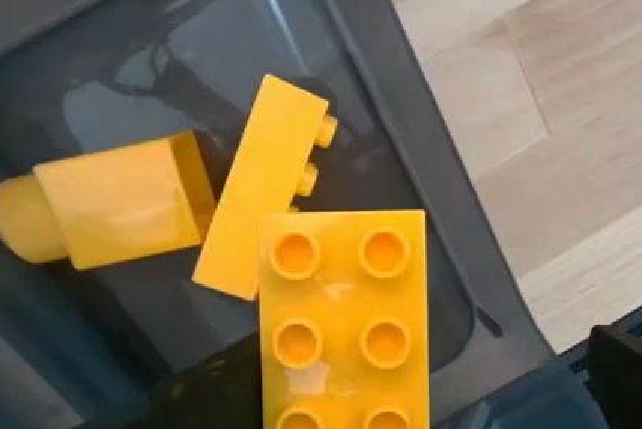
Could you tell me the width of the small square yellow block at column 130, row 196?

approx. 1.3in

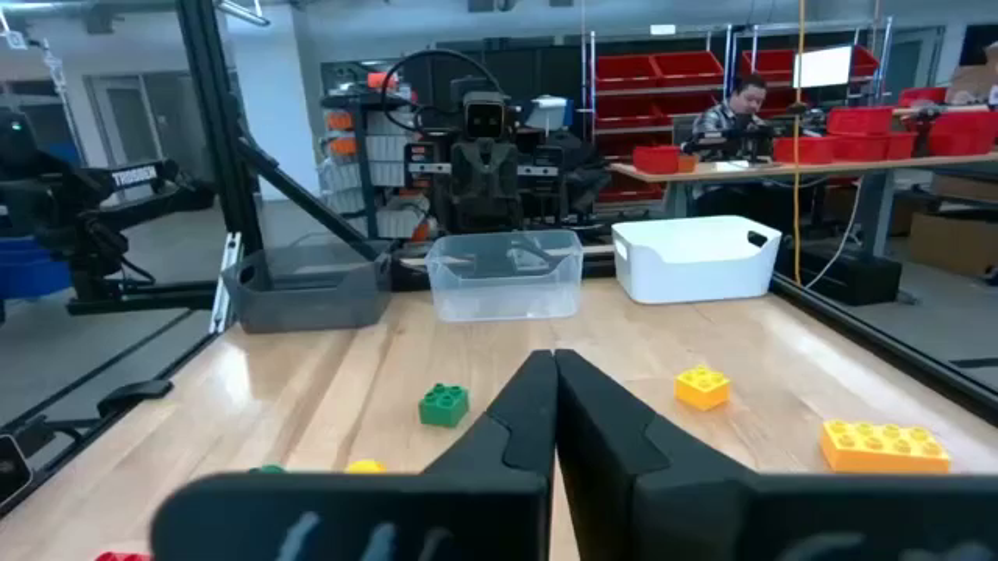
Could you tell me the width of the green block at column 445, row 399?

approx. 1.4in

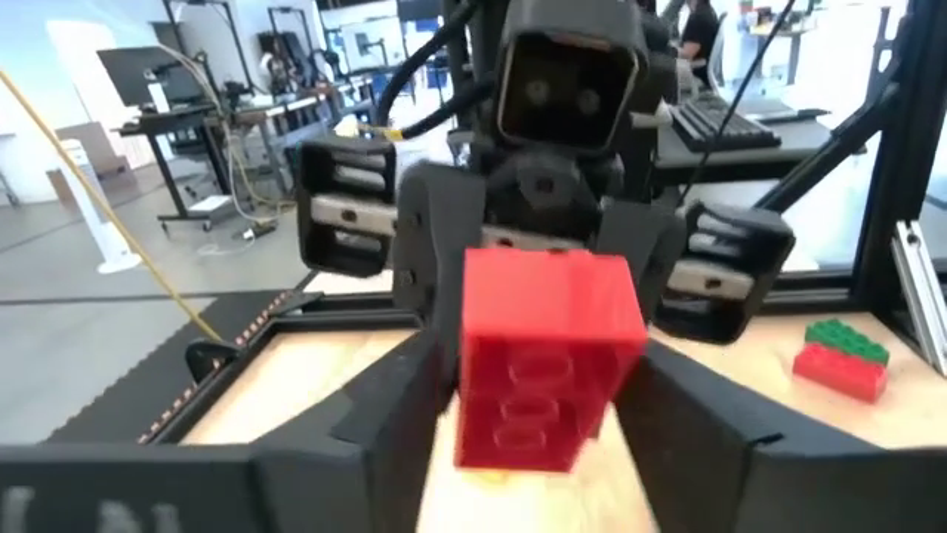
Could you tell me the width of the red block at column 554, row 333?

approx. 1.3in

